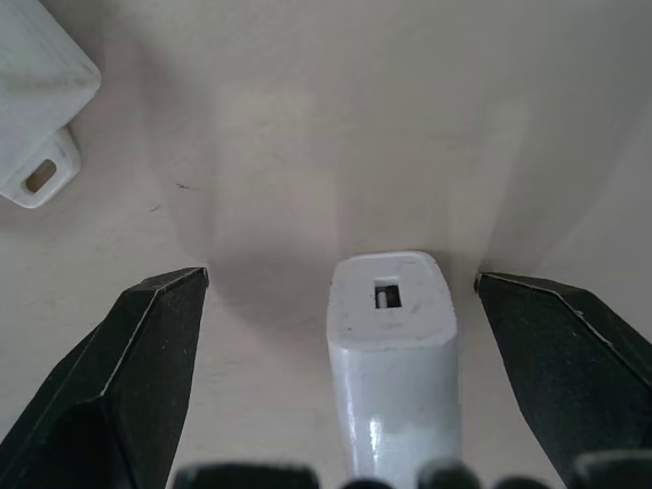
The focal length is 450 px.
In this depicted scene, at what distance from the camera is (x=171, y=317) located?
7.9 centimetres

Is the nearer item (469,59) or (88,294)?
(469,59)

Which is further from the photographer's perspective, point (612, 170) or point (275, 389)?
point (275, 389)

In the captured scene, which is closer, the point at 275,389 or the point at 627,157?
the point at 627,157

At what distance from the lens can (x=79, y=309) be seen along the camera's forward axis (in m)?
0.116

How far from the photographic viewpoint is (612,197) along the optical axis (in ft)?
0.321

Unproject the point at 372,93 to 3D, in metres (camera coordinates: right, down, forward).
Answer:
(0.009, -0.030, 0.088)

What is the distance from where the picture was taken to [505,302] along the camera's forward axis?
0.295ft

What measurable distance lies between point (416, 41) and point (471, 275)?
0.054 meters

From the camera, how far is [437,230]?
0.336ft

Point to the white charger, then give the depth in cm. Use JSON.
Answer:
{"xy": [392, 344], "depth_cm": 8.0}

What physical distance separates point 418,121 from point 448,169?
0.041 ft

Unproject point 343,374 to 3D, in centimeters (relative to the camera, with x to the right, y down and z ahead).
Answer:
(0.3, 2.4, 8.3)

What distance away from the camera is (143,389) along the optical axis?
2.61 inches

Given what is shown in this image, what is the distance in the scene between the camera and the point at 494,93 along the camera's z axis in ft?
0.288

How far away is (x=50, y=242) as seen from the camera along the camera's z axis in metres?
0.107

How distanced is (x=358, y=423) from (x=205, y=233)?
53 mm

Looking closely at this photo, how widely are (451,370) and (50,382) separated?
0.065m
